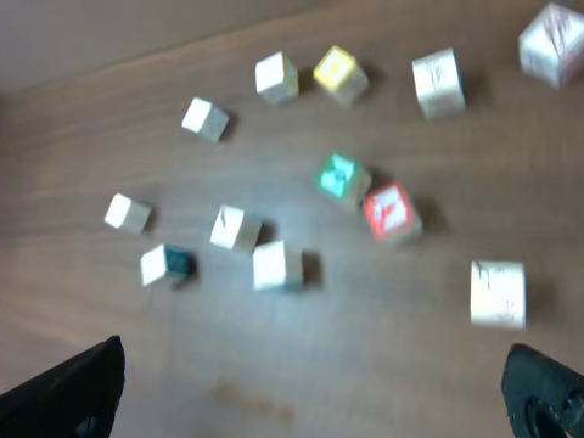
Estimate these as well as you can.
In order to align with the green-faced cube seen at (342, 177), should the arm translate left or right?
Right.

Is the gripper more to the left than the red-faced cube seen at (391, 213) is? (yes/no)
Yes.

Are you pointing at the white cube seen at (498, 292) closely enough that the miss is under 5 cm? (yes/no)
No.

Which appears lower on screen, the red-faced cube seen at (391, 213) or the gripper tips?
The gripper tips.

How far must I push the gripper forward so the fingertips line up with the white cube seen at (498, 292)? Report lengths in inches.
Approx. 4.9 in.

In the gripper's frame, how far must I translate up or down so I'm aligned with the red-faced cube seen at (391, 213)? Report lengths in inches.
1.6 in down.

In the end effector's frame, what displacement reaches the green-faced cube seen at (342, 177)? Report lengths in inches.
0.8 in right / 1.0 in down / 8.5 in forward.

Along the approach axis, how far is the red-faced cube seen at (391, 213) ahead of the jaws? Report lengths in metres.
Approx. 0.182 m.

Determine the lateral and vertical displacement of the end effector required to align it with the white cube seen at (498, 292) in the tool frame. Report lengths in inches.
4.3 in right / 2.6 in down.

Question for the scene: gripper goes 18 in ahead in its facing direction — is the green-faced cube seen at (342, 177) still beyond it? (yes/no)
No.

